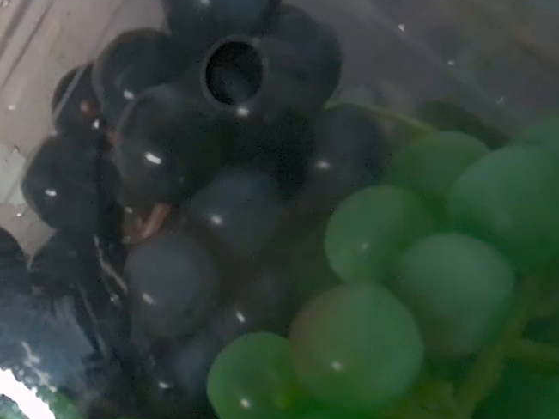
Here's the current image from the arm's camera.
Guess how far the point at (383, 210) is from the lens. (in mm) 120
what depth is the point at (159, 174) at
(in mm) 103
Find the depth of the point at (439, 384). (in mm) 114
